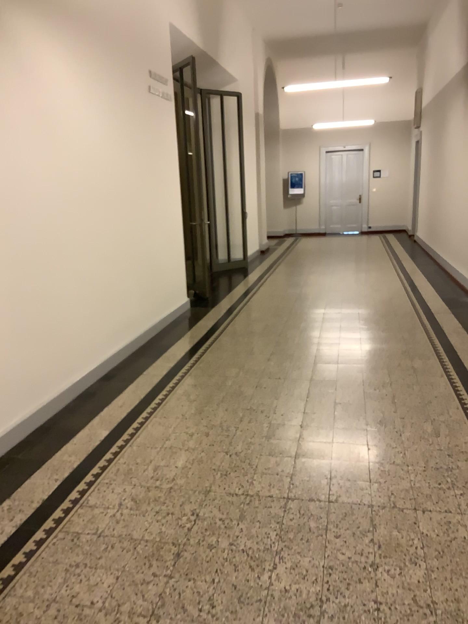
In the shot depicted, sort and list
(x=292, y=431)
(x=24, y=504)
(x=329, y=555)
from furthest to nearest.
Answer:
1. (x=292, y=431)
2. (x=24, y=504)
3. (x=329, y=555)

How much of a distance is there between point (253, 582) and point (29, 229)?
252 centimetres

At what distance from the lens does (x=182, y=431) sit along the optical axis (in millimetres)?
3322

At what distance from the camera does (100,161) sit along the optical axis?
14.4ft

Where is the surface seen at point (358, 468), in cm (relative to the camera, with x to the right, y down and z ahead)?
(67, 87, 281)

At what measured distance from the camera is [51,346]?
3666mm

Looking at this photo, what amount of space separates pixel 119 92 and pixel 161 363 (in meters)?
2.47

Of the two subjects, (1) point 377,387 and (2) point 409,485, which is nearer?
(2) point 409,485

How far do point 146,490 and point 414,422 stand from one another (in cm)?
172

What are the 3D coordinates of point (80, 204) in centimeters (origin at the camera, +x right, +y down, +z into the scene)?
(-119, -78, 408)

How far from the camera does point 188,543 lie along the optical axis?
2.27 meters

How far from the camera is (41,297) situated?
355 cm

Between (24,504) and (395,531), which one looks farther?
(24,504)

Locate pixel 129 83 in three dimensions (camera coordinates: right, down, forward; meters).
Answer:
(-0.98, -2.10, 4.95)

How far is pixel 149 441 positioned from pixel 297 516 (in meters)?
1.15

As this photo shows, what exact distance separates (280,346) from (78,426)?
213cm

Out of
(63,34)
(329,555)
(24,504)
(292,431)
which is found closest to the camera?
(329,555)

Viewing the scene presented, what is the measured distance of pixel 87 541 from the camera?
7.61ft

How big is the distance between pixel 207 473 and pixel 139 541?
60 cm

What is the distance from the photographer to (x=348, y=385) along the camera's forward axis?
394cm

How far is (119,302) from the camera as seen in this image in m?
4.76

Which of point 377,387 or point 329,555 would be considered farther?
point 377,387

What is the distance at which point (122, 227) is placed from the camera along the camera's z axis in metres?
4.82
